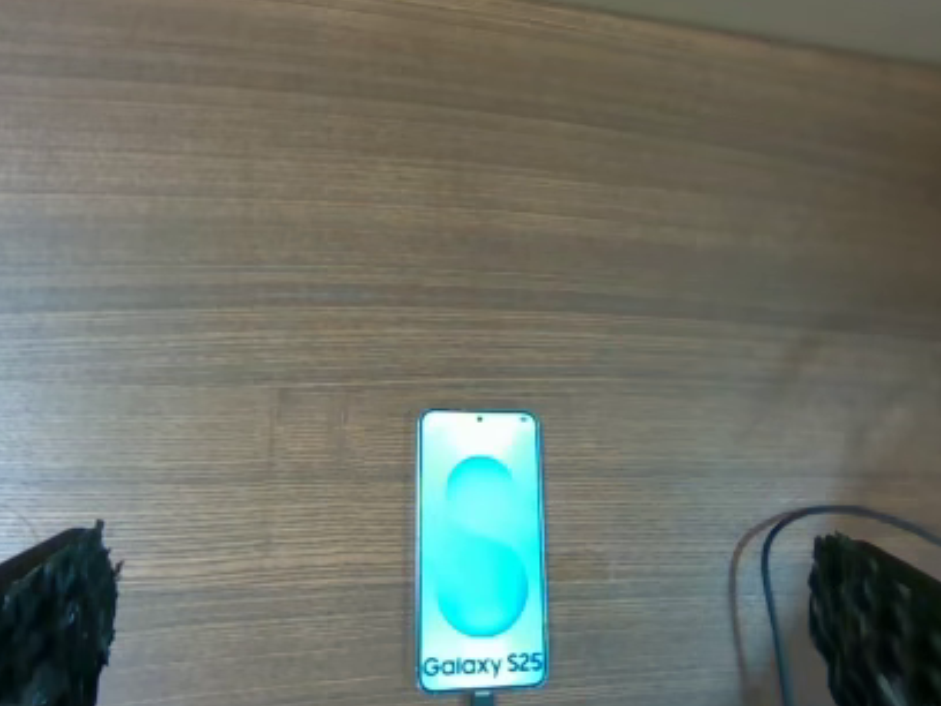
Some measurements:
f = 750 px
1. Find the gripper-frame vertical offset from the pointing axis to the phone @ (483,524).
Down 21.5cm.
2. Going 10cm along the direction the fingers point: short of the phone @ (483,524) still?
Yep.
